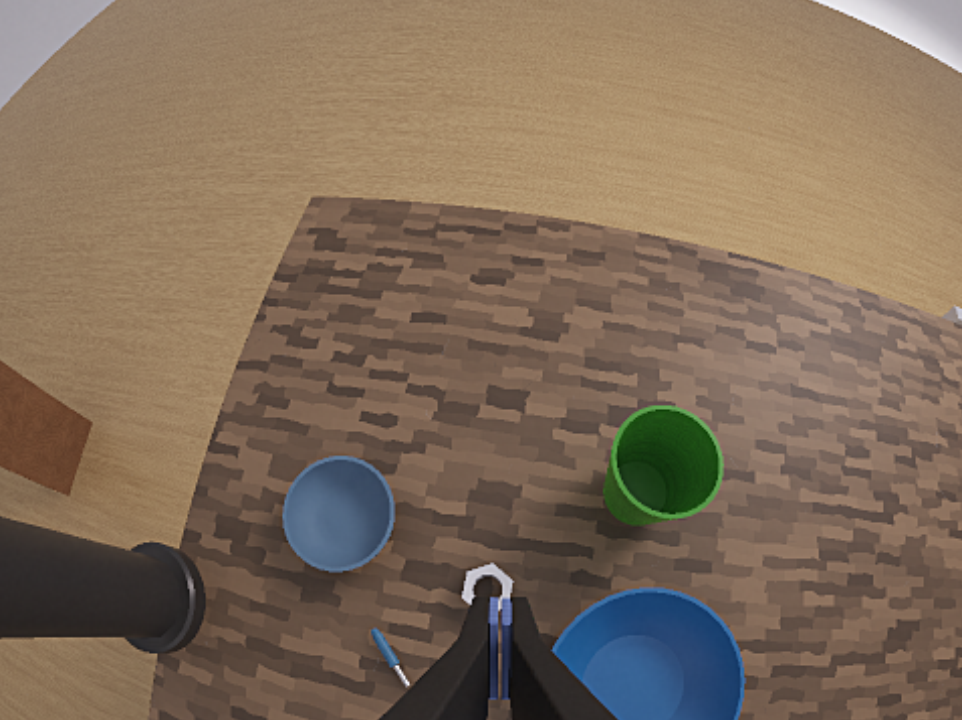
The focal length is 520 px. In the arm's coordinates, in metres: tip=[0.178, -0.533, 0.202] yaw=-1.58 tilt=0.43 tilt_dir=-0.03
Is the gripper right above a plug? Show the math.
Plug: at (388, 654)
Spot straight below the gripper: (497, 624)
Offset right in the image ≈ -0.076 m
Offset up in the image ≈ -0.024 m
Image right, in the arm's axes = (cos(yaw), sin(yaw)) = (cos(-1.58), sin(-1.58)) = (-0.009, -1.000)
Image up, in the arm's axes = (-sin(yaw), cos(yaw)) = (1.000, -0.009)
Move = offset right × image right + offset up × image up = -0.076 × (-0.009, -1.000) + (-0.024) × (1.000, -0.009) = (-0.023, 0.076) m
Target = tip + move = (0.178, -0.533) + (-0.023, 0.076) = (0.155, -0.457) m
Distance to move = √((-0.023)² + 0.076²) = 0.079 m
Lined up (within 0.02 m)? 0.079 ≥ 0.02, so no
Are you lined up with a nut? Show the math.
Nut: at (487, 573)
Spot straight below the gripper: (497, 624)
Offset right in the image ≈ -0.006 m
Offset up in the image ≈ 0.036 m
Image right, in the arm's axes = (cos(yaw), sin(yaw)) = (cos(-1.58), sin(-1.58)) = (-0.009, -1.000)
Image up, in the arm's axes = (-sin(yaw), cos(yaw)) = (1.000, -0.009)
Move = offset right × image right + offset up × image up = -0.006 × (-0.009, -1.000) + 0.036 × (1.000, -0.009) = (0.036, 0.006) m
Target = tip + move = (0.178, -0.533) + (0.036, 0.006) = (0.214, -0.527) m
Distance to move = √(0.036² + 0.006²) = 0.036 m
Lined up (within 0.02 m)? 0.036 ≥ 0.02, so no
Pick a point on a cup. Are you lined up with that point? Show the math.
Cup: at (662, 466)
Spot straight below the gripper: (497, 624)
Offset right in the image ≈ 0.125 m
Offset up in the image ≈ 0.114 m
Image right, in the arm's axes = (cos(yaw), sin(yaw)) = (cos(-1.58), sin(-1.58)) = (-0.009, -1.000)
Image up, in the arm's axes = (-sin(yaw), cos(yaw)) = (1.000, -0.009)
Move = offset right × image right + offset up × image up = 0.125 × (-0.009, -1.000) + 0.114 × (1.000, -0.009) = (0.113, -0.126) m
Target = tip + move = (0.178, -0.533) + (0.113, -0.126) = (0.291, -0.659) m
Distance to move = √(0.113² + (-0.126)²) = 0.169 m
Lined up (within 0.02 m)? 0.169 ≥ 0.02, so no
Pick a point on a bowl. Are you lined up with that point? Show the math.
Bowl: at (660, 674)
Spot straight below the gripper: (497, 624)
Offset right in the image ≈ 0.117 m
Offset up in the image ≈ -0.041 m
Image right, in the arm's axes = (cos(yaw), sin(yaw)) = (cos(-1.58), sin(-1.58)) = (-0.009, -1.000)
Image up, in the arm's axes = (-sin(yaw), cos(yaw)) = (1.000, -0.009)
Move = offset right × image right + offset up × image up = 0.117 × (-0.009, -1.000) + (-0.041) × (1.000, -0.009) = (-0.042, -0.117) m
Target = tip + move = (0.178, -0.533) + (-0.042, -0.117) = (0.136, -0.650) m
Distance to move = √((-0.042)² + (-0.117)²) = 0.124 m
Lined up (within 0.02 m)? 0.124 ≥ 0.02, so no
